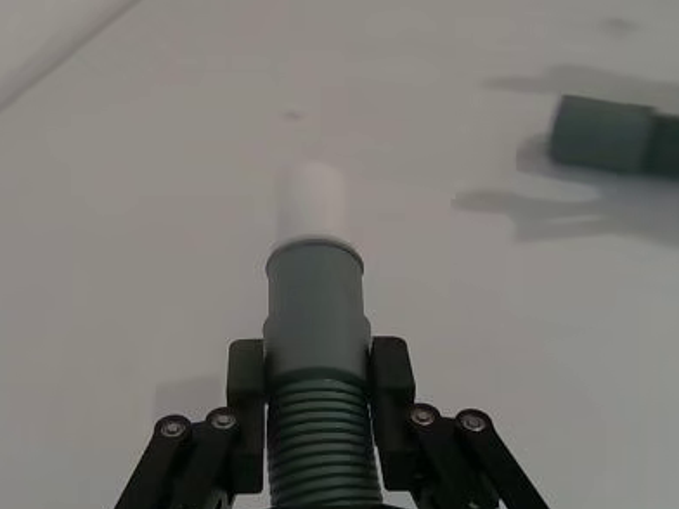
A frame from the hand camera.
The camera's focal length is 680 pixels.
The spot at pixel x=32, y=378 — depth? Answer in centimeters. Around 24cm.
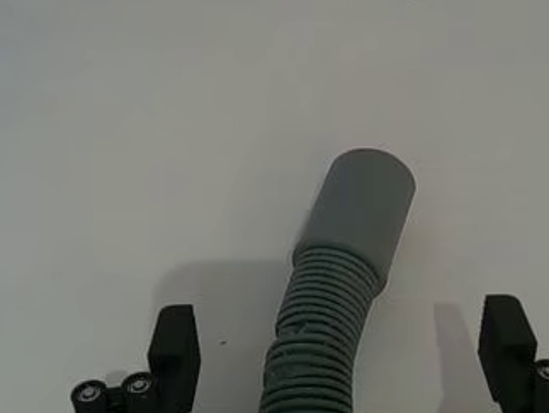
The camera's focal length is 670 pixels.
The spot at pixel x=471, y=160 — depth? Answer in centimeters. Around 20cm.
